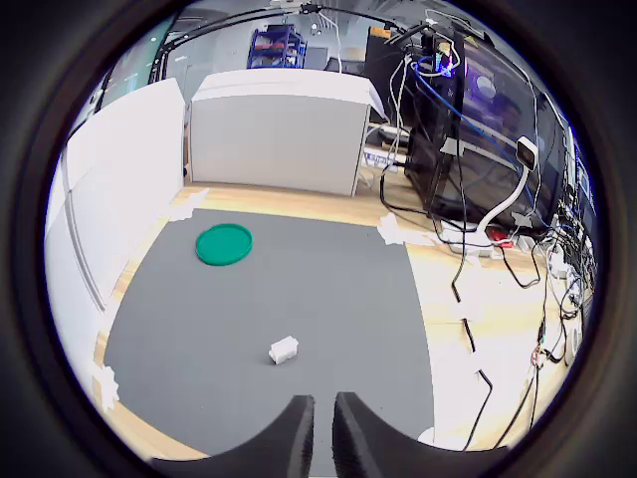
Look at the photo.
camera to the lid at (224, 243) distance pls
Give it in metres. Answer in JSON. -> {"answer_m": 0.380}
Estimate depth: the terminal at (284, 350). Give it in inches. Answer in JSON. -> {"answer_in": 9.6}
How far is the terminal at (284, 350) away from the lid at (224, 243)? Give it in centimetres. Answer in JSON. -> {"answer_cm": 19.6}
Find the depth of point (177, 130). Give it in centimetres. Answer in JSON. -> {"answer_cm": 41.6}
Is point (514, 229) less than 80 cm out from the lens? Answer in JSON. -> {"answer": true}
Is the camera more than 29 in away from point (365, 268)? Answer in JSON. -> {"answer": false}
